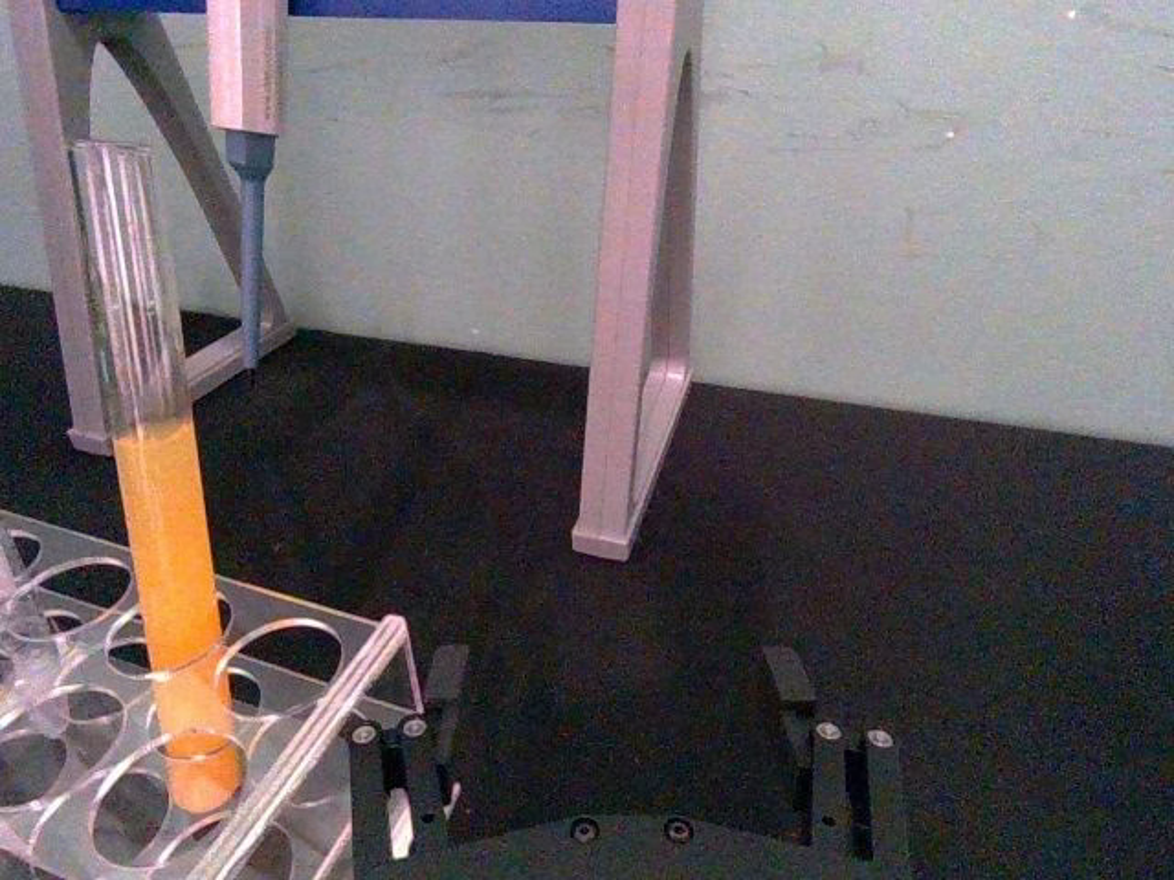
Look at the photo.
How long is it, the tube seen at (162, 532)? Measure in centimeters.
17.5
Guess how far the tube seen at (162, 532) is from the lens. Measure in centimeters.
18.2
